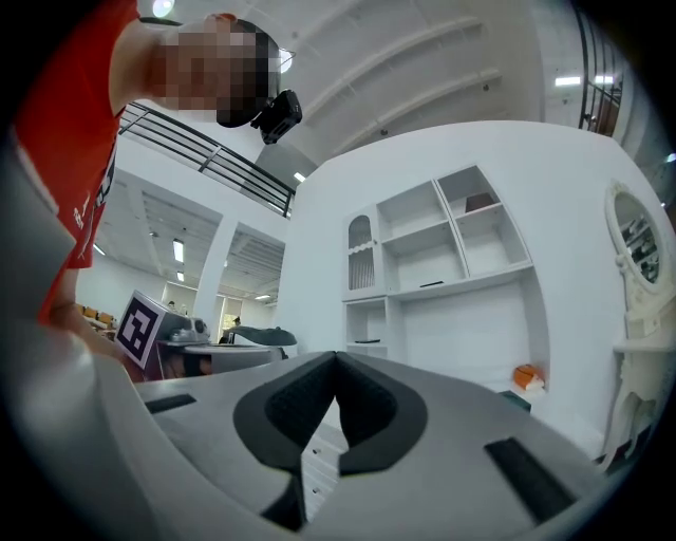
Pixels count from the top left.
How far away does point (221,265) sit from the point where this was shot? Answer: 144 centimetres
Need depth of point (390,140) from the camera. Answer: 142 centimetres
ok so point (292,284) and point (401,187), which one is further away from the camera in this shot Answer: point (292,284)
Judging from the image, how far is point (481,231) from point (259,267)? Answer: 346 centimetres
What's the camera depth reading for point (481,231)? Answer: 68 centimetres
Is point (336,252) or point (259,267) the nearer one? Answer: point (336,252)
Work out how far point (292,284) is from point (401,187). Answer: 143 centimetres
How long would a straight line from point (221,265) to point (336,252) be? Answer: 121 centimetres
